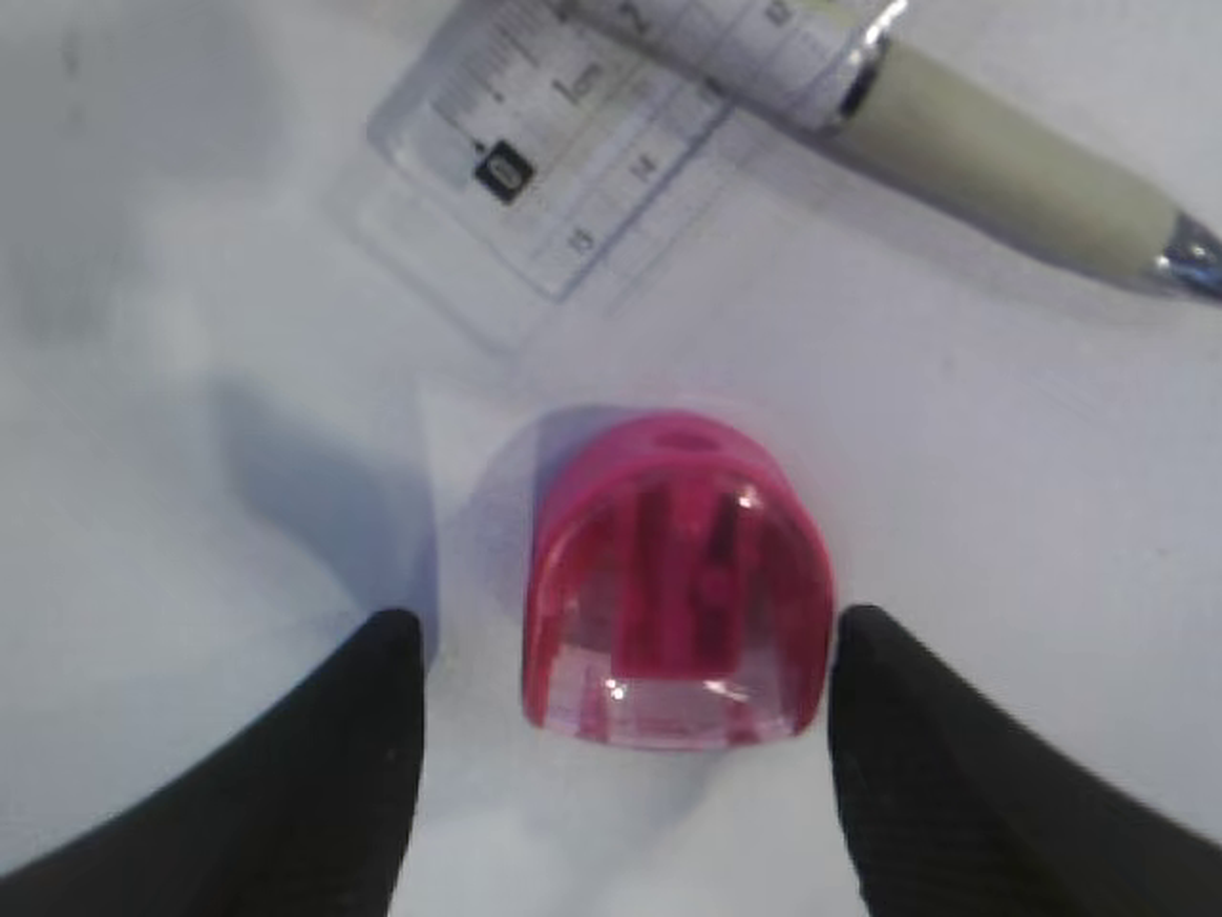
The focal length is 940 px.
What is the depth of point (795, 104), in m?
0.100
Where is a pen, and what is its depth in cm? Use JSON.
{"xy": [881, 106], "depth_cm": 9.8}
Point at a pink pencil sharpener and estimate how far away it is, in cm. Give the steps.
Pixel: (680, 602)
Opposite edges: (662, 750), (703, 418)
Size in the image = √((703 - 662)² + (750 - 418)²) = 335 px
True size ≈ 4.1 cm
Depth = focal length · true size / size in the image = 940 · 4.1 / 335 = 11.5 cm
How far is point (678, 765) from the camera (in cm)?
13.3
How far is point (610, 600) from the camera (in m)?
0.108
